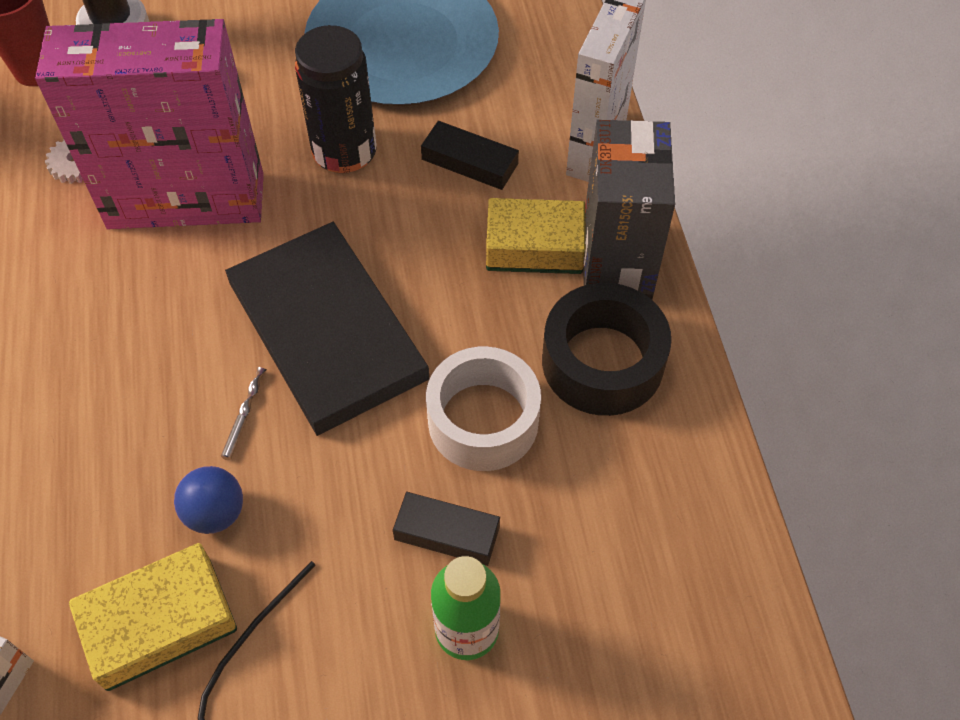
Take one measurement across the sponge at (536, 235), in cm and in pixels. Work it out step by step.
True size ≈ 7.1 cm
Edge pixels: (535, 272), (537, 200)
Size in the image = √((537 - 535)² + (272 - 200)²) = 72 px
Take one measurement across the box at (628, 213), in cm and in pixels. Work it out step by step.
True size ≈ 15.0 cm
Edge pixels: (620, 283), (640, 121)
Size in the image = √((640 - 620)² + (283 - 121)²) = 163 px
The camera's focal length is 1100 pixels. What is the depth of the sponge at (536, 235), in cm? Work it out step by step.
Depth = focal length · true size / size in the image = 1100 · 7.1 / 72 = 108.5 cm
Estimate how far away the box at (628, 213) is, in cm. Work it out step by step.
Depth = focal length · true size / size in the image = 1100 · 15.0 / 163 = 101.2 cm
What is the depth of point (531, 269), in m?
1.081
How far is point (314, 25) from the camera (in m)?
1.242
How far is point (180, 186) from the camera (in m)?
1.063
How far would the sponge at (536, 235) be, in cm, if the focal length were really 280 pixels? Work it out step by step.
Depth = focal length · true size / size in the image = 280 · 7.1 / 72 = 27.6 cm
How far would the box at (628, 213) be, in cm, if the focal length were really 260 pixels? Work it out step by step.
Depth = focal length · true size / size in the image = 260 · 15.0 / 163 = 23.9 cm
